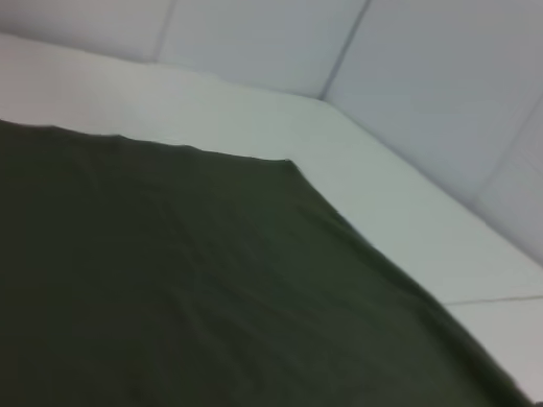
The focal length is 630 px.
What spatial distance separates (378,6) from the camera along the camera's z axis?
116.0 centimetres

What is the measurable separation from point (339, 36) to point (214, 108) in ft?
1.227

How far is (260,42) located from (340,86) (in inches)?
8.33

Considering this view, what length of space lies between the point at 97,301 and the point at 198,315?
0.074 m

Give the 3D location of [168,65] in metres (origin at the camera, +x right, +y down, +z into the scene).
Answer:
(-0.161, -0.217, 0.999)

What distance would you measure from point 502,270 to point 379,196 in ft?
0.614

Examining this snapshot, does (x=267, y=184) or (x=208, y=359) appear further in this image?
(x=267, y=184)

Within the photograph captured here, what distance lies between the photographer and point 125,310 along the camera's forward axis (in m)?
0.440

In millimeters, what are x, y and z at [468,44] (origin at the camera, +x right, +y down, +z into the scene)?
(318, -258, 1030)

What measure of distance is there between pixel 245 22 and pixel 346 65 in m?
0.254

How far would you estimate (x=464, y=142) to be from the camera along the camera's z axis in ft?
3.378

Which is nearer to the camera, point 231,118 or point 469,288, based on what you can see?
point 469,288

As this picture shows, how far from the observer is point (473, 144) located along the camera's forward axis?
1.017m

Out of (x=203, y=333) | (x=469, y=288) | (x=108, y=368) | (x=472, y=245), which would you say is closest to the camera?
(x=108, y=368)

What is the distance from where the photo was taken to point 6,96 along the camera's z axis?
670 mm

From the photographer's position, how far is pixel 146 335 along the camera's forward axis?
42.5 cm

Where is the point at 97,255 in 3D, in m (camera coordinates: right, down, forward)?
(-0.131, 0.039, 0.485)

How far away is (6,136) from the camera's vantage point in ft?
1.931

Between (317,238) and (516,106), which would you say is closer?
(317,238)

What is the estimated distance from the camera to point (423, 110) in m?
1.089

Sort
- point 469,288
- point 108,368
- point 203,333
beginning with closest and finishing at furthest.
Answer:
point 108,368 < point 203,333 < point 469,288

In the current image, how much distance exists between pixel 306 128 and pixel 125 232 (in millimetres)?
553

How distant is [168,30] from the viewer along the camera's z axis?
0.966 m
